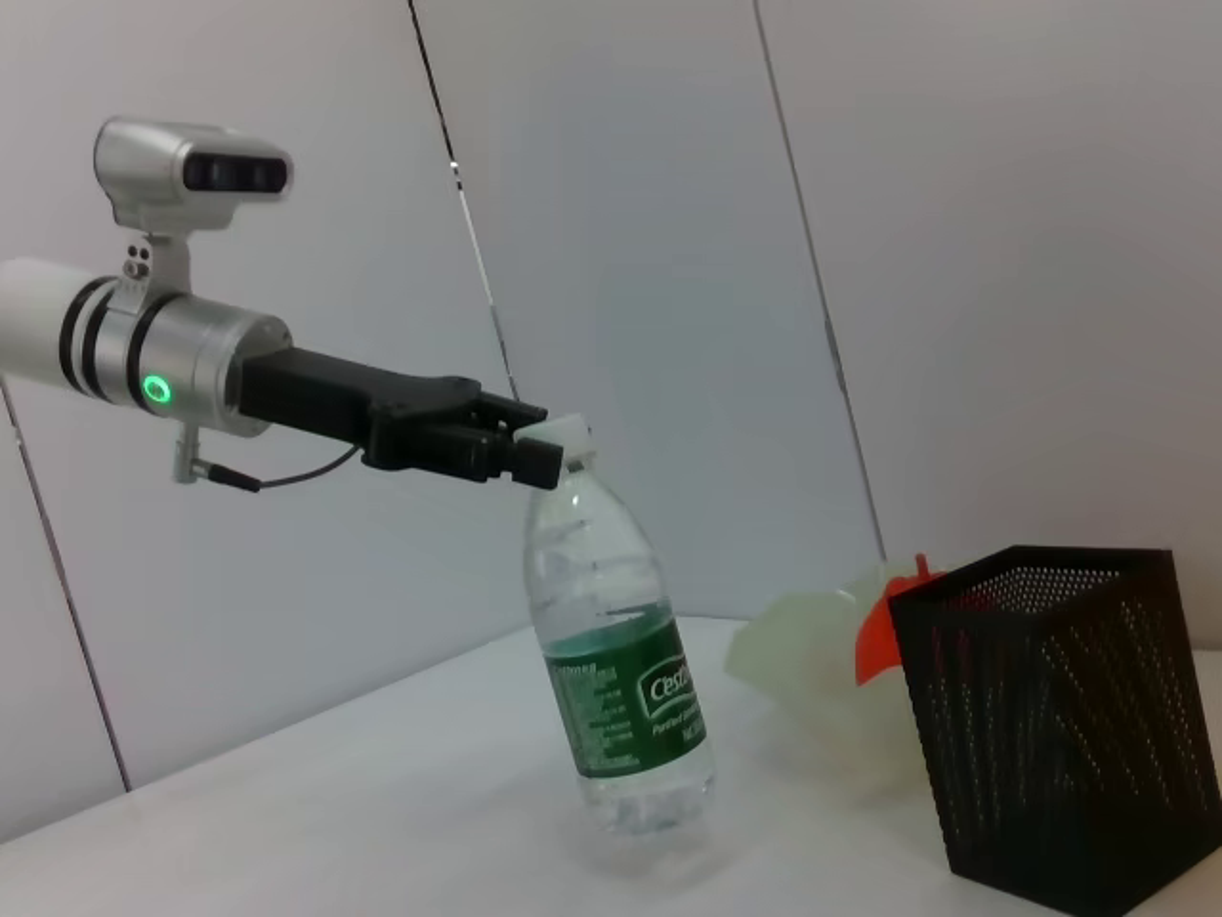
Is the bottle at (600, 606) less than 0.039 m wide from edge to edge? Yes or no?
no
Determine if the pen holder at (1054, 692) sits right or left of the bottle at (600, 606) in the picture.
right
